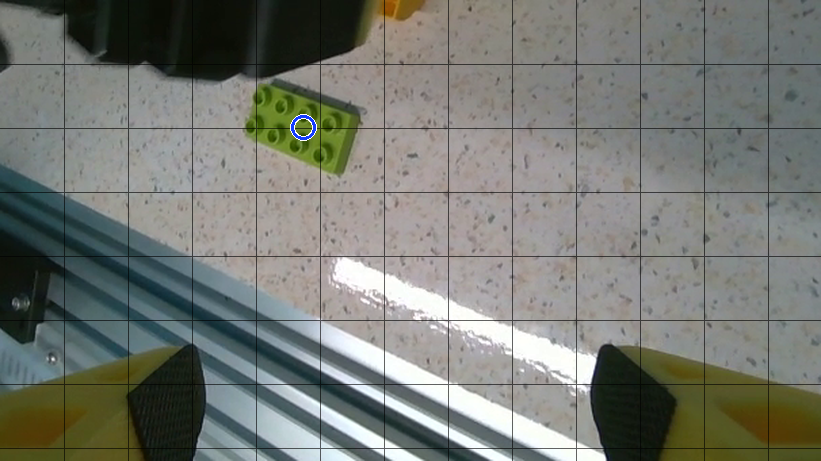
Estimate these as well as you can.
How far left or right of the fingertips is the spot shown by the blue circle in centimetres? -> 4.7 cm to the left, more or less.
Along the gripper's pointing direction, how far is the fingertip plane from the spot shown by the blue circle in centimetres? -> About 18.8 cm, forward only.
